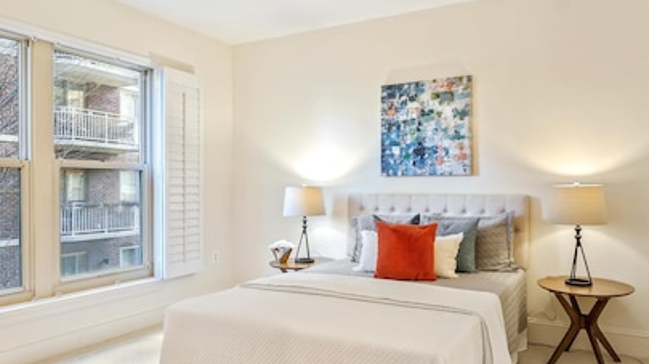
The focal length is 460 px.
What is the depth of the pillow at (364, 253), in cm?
329.7
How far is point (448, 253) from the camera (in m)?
3.092
